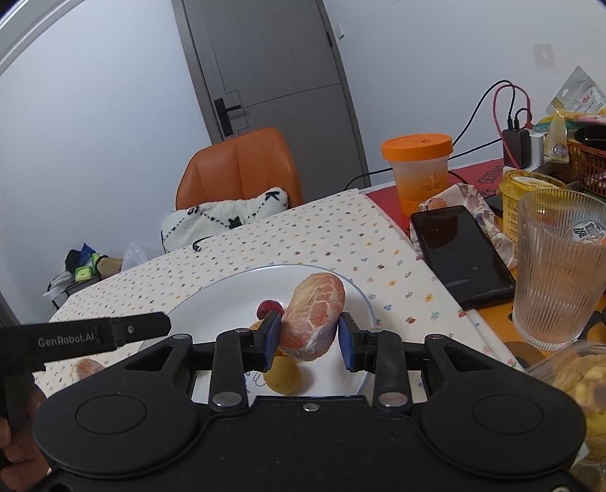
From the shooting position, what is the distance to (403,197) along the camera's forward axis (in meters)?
0.38

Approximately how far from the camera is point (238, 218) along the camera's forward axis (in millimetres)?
846

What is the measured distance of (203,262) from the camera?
0.43m

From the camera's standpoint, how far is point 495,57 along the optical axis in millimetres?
489

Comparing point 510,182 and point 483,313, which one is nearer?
point 483,313

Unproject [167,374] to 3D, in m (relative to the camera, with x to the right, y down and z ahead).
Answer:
(-0.038, 0.033, 0.062)

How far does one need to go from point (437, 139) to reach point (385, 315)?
9.72 inches

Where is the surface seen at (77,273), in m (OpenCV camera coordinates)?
(-1.563, 0.156, 1.404)

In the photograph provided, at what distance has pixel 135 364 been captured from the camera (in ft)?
0.22

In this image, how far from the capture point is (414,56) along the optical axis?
2.670 feet

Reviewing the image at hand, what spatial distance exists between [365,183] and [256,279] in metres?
1.64

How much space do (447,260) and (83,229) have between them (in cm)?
214.5

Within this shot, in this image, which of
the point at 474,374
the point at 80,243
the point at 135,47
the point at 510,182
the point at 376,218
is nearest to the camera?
the point at 474,374

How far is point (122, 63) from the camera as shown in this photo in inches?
45.11

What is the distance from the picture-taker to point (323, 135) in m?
1.63

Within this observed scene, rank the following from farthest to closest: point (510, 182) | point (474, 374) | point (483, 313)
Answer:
point (510, 182)
point (483, 313)
point (474, 374)

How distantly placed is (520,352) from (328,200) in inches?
16.60

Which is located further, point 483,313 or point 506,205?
point 506,205

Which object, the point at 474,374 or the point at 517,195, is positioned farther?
the point at 517,195

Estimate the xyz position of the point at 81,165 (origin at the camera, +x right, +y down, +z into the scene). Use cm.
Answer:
(-151.5, -55.9, 133.6)

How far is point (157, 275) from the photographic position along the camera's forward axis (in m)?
0.44

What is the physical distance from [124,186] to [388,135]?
5.240 feet

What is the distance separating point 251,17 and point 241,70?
367 mm
